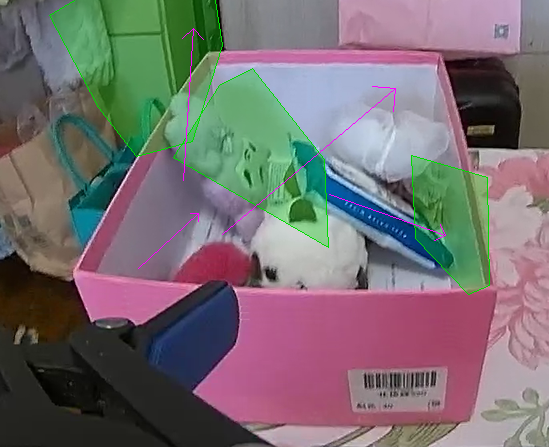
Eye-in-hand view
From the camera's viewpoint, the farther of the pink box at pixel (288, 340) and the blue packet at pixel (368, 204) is the blue packet.
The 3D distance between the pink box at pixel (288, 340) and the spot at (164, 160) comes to 18.1 cm.
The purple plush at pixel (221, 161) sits 42.1 cm from the camera.
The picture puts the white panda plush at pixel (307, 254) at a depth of 36.1 cm.
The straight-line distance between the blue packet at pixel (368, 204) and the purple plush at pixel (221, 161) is 11.1 cm.
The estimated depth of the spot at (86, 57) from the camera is 125.5 cm.
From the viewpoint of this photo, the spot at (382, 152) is 40.8 cm away.
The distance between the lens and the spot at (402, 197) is 45.1 cm.
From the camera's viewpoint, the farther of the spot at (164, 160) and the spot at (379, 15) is the spot at (379, 15).
